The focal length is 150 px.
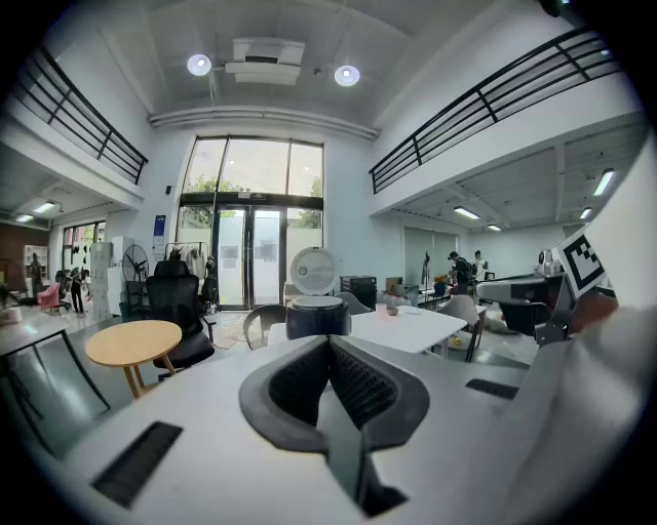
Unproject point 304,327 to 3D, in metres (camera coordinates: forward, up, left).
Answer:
(0.637, -0.295, 0.100)

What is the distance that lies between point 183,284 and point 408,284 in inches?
217.57

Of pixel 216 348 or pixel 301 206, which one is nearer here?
pixel 216 348

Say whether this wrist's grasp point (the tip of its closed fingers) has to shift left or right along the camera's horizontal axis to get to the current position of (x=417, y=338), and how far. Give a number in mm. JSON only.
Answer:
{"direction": "right", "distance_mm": 533}

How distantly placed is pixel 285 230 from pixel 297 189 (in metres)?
1.276

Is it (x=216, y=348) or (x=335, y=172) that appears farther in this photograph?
(x=335, y=172)

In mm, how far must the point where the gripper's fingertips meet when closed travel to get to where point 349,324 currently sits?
693

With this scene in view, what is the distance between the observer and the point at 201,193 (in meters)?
3.428

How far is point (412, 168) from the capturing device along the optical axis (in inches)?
124.44

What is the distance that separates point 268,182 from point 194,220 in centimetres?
233.5

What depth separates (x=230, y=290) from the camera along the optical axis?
12.327 ft

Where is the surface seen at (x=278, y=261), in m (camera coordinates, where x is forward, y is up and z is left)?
(4.140, -0.078, 1.327)

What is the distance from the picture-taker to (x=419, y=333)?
2.876 ft

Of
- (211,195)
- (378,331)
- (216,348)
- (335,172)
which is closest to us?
(378,331)

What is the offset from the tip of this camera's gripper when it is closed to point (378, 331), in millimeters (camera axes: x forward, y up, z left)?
(851, -432, -329)

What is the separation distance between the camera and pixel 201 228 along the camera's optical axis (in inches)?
138.36

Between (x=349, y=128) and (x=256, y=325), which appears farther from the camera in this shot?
(x=349, y=128)

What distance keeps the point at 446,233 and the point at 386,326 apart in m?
7.102

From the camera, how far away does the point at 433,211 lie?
466.5 centimetres

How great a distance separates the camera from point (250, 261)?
12.886ft

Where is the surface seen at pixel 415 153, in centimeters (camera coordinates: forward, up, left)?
(294.1, 245.6, -202.5)

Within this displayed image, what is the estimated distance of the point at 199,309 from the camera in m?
2.952

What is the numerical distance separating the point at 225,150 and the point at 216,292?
13.424 feet

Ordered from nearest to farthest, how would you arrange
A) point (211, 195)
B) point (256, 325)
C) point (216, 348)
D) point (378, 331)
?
point (378, 331) < point (216, 348) < point (256, 325) < point (211, 195)

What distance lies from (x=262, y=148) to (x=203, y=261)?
3.689 m

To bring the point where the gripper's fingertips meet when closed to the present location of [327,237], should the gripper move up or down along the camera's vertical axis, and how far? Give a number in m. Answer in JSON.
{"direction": "up", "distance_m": 0.648}

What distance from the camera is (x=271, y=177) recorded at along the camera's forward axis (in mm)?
4076
